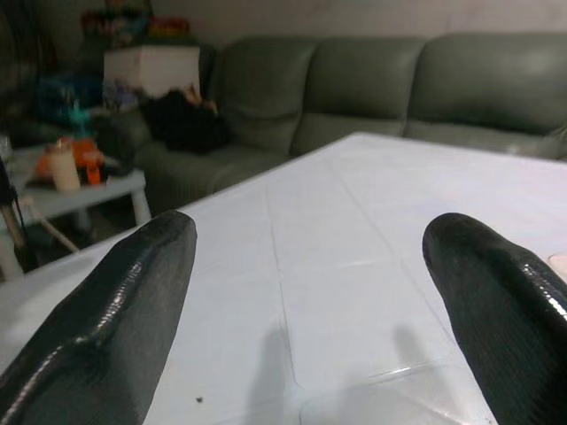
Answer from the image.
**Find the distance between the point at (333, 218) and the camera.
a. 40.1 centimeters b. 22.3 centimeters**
a.

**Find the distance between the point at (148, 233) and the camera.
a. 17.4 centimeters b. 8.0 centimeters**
b.

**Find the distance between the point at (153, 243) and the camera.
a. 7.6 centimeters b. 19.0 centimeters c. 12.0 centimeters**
a.

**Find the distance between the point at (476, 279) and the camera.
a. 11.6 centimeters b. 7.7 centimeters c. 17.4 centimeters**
b.

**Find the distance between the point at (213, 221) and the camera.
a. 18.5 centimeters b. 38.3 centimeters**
b.

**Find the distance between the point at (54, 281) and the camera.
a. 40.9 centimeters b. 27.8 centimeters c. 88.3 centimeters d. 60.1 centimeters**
b.

